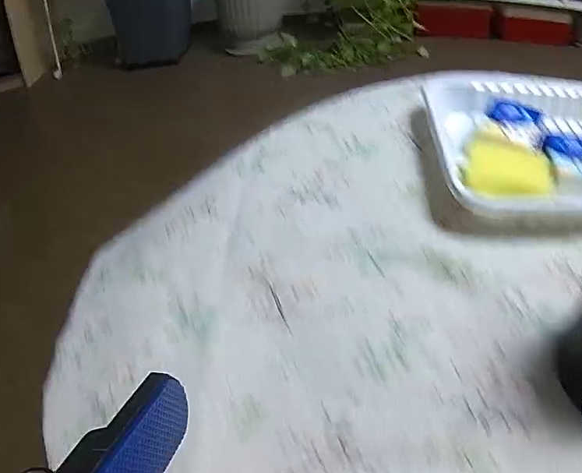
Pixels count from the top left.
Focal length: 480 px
If I'm looking through this camera, how far away is the round table seen at (x=310, y=291)?
(A) 11.6 in (B) 21.6 in
(A) 11.6 in

If I'm looking through this camera, how far away is the white tray seen at (x=442, y=150)?
(A) 6.7 in (B) 27.7 in (C) 3.3 in (D) 13.6 in
(D) 13.6 in

If I'm looking through this camera, how far away is point (x=417, y=75)?
(A) 62.4 in (B) 33.7 in
(A) 62.4 in

If I'm looking through this camera, how far away is point (x=454, y=309)?
(A) 4.3 in (B) 10.7 in (C) 16.7 in (D) 6.8 in
(B) 10.7 in

If I'm looking through this camera, how far away is point (x=42, y=141)?
(A) 61.5 in (B) 28.2 in
(A) 61.5 in

If I'm looking through this camera, how far away is point (x=79, y=185)?
(A) 33.7 in (B) 123.2 in (C) 80.0 in (D) 52.0 in
(D) 52.0 in

How far does point (x=438, y=104) lie from the point of view of this shot?
(A) 7.1 in (B) 10.8 in (C) 25.6 in (D) 16.7 in
(D) 16.7 in

Report the point-to-point distance between the round table seen at (x=310, y=291) and the white tray seen at (x=442, y=150).
(A) 5.9 in (B) 8.4 in (C) 12.0 in (D) 17.0 in
(A) 5.9 in

